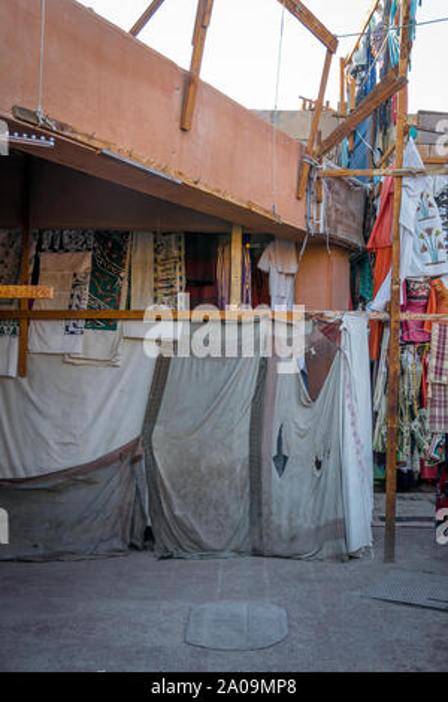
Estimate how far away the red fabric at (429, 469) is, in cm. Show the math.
Edges: (429, 461), (429, 482)
Real size ~ 29.2 cm
Size in the image = 482 - 461 = 21 px
Focal length ~ 680 px
Distance from the camera = focal length * real size / size in the image = 680 * 29.2 / 21 = 945.5 cm
